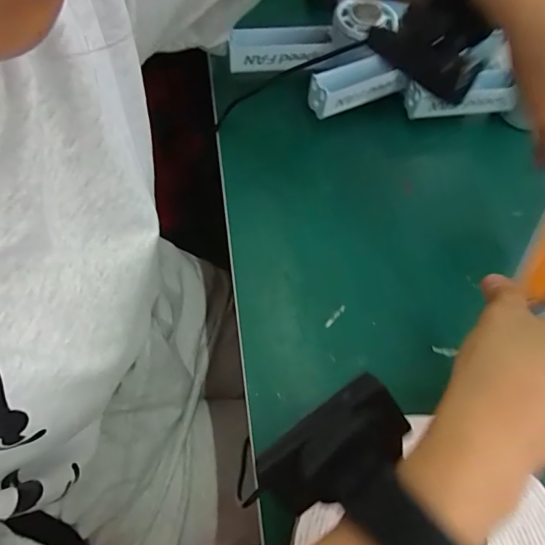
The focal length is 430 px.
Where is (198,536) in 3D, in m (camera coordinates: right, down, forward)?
(-0.071, 0.252, 0.415)

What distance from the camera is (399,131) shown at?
405 millimetres

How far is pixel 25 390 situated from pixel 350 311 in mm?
217

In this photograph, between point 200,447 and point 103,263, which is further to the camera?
point 200,447

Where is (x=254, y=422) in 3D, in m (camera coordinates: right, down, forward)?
(-0.012, 0.098, 0.283)

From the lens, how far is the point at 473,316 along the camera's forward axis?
0.328 metres

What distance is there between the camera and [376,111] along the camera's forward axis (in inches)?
16.05

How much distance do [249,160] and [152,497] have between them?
0.321 m

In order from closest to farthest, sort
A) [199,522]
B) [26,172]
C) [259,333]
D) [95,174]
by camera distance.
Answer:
1. [26,172]
2. [95,174]
3. [259,333]
4. [199,522]

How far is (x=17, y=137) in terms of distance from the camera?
180 mm

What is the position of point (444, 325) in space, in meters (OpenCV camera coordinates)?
(0.127, 0.039, 0.323)

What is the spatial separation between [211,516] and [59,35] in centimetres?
40.5

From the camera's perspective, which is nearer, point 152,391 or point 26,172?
point 26,172

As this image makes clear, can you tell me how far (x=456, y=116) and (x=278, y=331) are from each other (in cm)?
27.3

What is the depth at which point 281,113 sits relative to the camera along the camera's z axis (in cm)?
38.8

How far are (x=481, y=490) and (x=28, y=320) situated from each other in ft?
0.620

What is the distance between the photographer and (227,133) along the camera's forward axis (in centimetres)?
37.8

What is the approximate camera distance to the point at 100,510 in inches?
15.27

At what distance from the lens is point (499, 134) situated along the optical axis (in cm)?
41.6

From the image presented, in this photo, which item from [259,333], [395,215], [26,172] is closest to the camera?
[26,172]

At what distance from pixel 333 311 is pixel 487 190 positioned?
0.191 meters

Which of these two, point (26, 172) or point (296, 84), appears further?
point (296, 84)

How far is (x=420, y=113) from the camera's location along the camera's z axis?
39.4 centimetres
